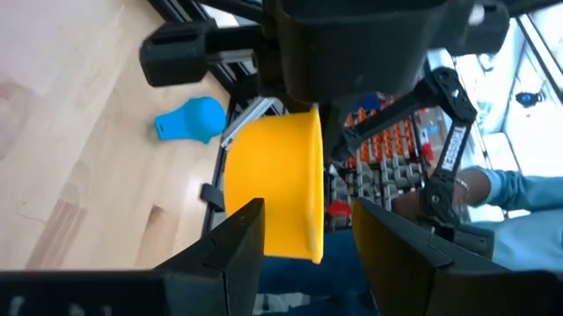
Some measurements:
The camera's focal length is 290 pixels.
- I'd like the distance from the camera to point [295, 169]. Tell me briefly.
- Approximately 11.5cm.
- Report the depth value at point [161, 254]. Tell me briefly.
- Estimated at 33.3cm.
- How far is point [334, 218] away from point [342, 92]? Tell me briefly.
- Best guess: 335.4cm.
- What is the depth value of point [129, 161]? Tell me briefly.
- The depth is 31.4cm.
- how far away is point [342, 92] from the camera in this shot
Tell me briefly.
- Somewhere near 9.4cm.
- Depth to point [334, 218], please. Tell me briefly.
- Roughly 332.5cm.
